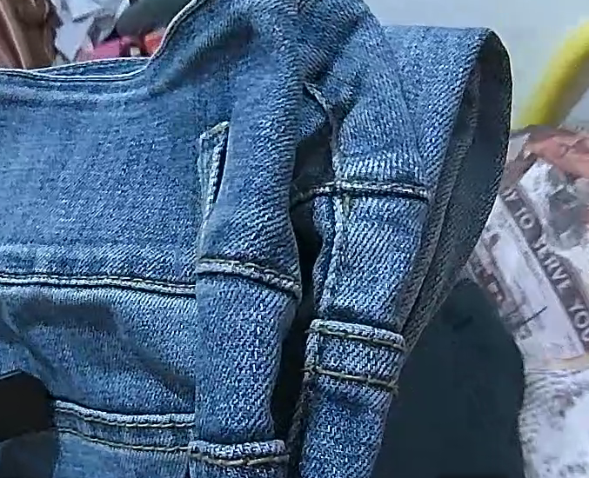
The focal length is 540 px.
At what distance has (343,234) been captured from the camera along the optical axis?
92mm

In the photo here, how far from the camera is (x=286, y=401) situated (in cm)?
8.7

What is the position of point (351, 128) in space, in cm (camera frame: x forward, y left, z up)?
(10.0, -1.1, 2.1)

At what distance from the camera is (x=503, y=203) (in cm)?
56.3

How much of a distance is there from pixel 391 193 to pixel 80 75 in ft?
0.40

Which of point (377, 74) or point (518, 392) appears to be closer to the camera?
point (377, 74)

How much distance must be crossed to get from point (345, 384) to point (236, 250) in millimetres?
28

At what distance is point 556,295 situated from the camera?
1.583 ft

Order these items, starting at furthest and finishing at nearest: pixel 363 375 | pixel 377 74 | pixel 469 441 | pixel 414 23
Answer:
pixel 414 23, pixel 469 441, pixel 377 74, pixel 363 375

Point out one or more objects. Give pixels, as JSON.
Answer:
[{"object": "pants", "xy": [97, 288]}]

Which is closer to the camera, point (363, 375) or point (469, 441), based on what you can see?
point (363, 375)

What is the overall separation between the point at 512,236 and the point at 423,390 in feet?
0.69

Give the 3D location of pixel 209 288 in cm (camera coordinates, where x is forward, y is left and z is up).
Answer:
(9.0, 1.4, -0.8)

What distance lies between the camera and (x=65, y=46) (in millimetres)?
1626

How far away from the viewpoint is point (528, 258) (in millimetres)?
518

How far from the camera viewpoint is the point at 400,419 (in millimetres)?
412

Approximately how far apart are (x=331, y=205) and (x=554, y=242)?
48.6 centimetres

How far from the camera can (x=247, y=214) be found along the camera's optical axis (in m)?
0.09
